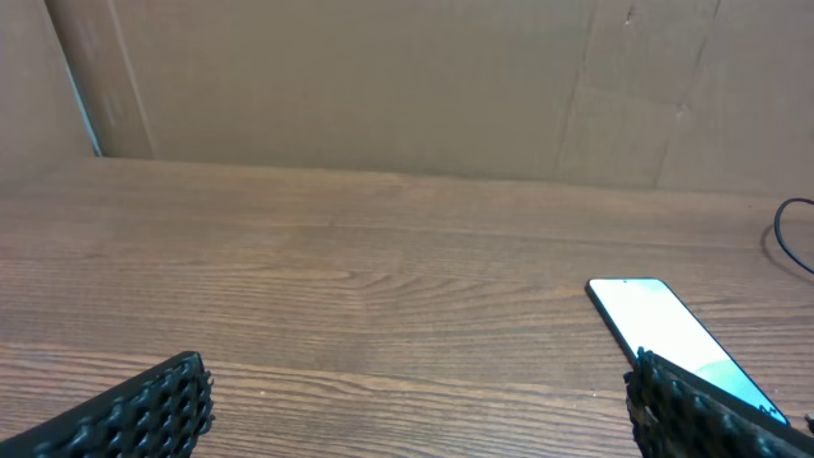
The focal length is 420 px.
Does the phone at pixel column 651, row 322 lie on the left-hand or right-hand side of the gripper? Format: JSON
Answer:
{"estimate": "right"}
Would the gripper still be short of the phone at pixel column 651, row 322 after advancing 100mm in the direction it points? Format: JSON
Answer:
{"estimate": true}
